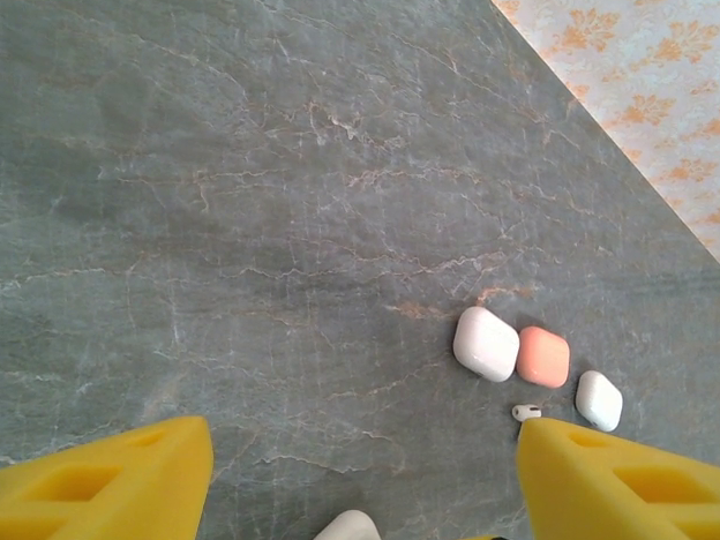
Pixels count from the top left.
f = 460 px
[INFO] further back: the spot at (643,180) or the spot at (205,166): The spot at (643,180).
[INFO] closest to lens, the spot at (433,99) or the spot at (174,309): The spot at (174,309).
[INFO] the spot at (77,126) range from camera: 19.9 centimeters.
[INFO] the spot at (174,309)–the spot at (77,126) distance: 9.2 centimeters.
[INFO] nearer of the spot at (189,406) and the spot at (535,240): The spot at (189,406).
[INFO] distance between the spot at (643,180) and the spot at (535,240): 29.2 centimeters.
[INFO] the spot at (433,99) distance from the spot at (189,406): 27.6 centimeters.
